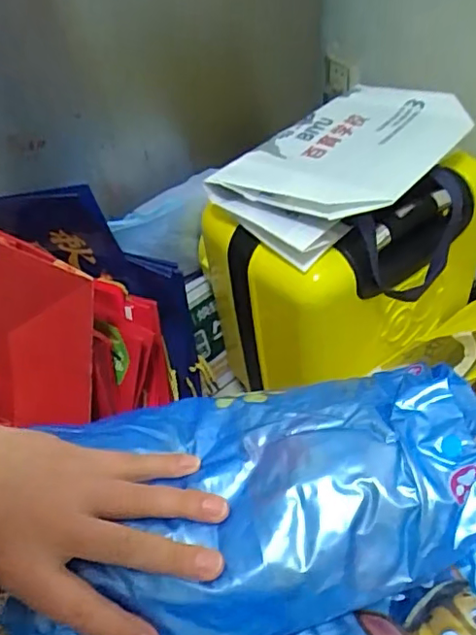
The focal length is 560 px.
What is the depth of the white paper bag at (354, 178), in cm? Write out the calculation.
Edge pixels: (259, 241), (452, 93)
Actual span ≈ 29.1 cm
Span in the image = √((452 − 259)² + (241 − 93)²) = 243 px
Distance from the camera = focal length × actual span / span in the image = 560 × 29.1 / 243 = 67.1 cm
